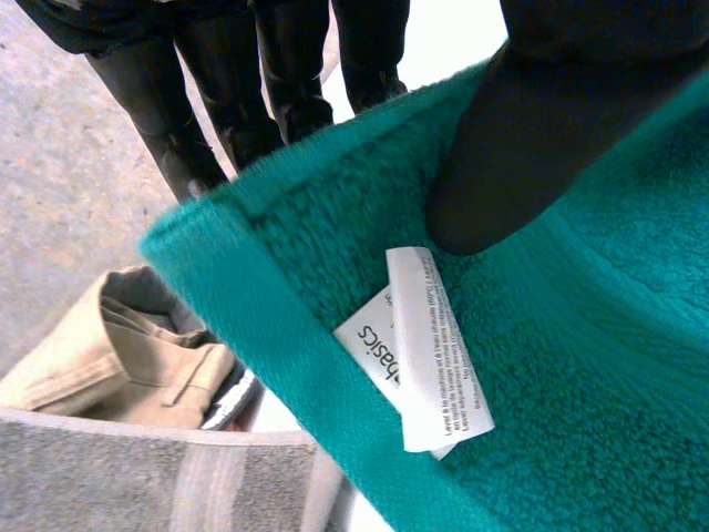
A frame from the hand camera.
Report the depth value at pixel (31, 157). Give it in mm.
516 mm, roughly.
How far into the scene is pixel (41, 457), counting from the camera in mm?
Around 249 mm.
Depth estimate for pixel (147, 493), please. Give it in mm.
Estimated at 237 mm.
